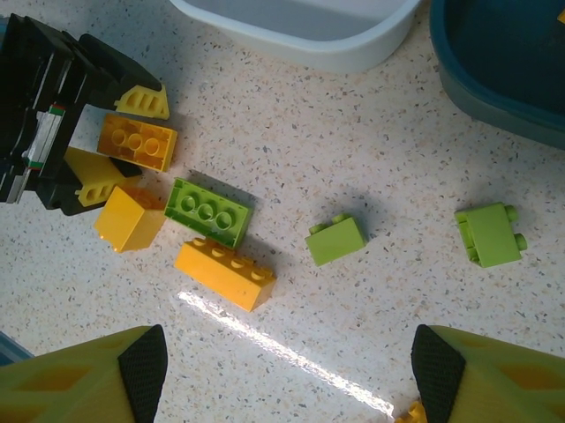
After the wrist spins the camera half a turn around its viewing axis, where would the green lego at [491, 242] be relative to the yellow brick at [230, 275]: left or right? left
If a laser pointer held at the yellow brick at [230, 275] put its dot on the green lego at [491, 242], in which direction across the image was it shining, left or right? right
